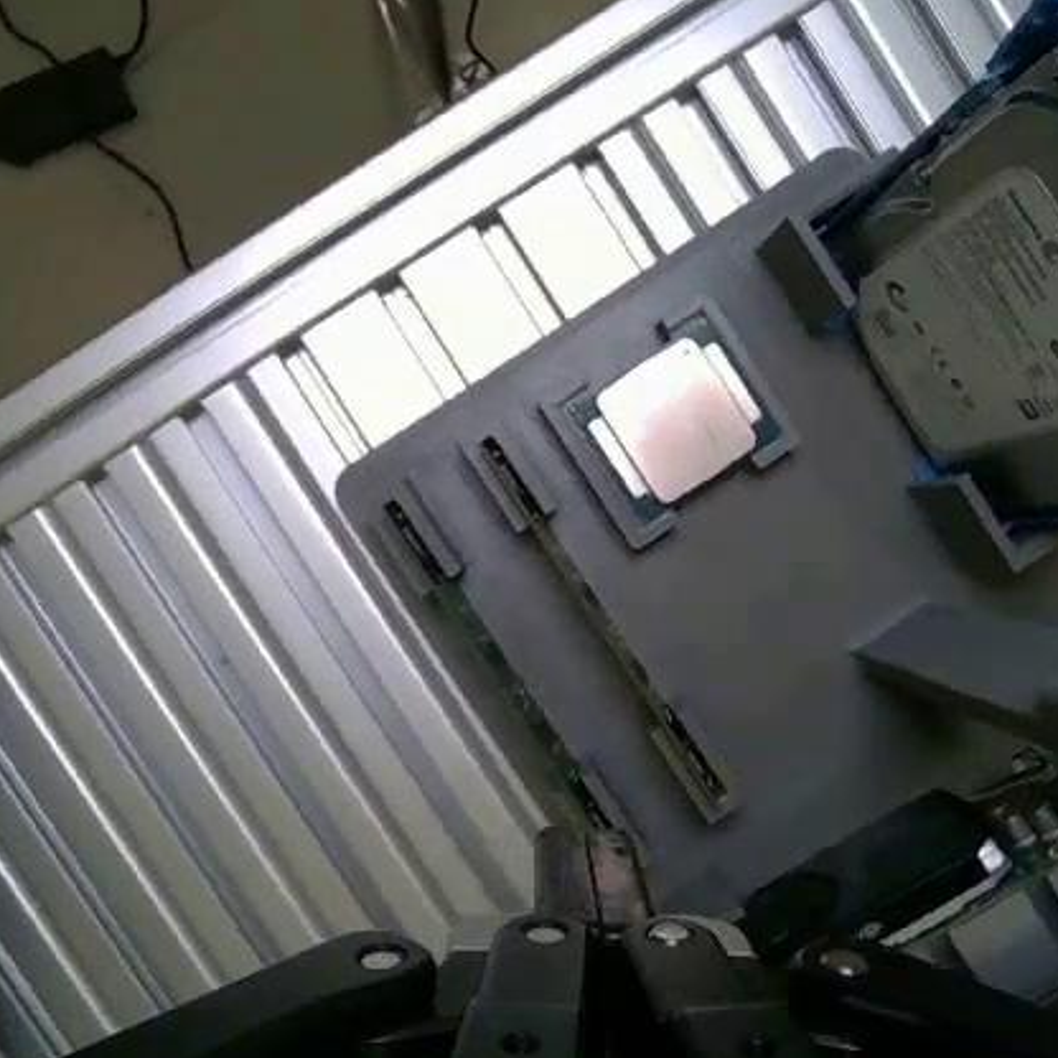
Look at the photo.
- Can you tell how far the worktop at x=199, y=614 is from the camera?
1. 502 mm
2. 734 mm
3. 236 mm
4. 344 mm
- 4.
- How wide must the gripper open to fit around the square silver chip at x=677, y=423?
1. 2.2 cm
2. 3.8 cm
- 2.
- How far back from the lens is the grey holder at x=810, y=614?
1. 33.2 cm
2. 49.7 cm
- 1.
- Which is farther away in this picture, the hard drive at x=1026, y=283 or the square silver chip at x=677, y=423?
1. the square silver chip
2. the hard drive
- 1.
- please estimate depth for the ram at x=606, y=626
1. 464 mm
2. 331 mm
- 2.
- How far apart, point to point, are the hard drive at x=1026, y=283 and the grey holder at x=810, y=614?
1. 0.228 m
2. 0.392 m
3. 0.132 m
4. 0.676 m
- 3.
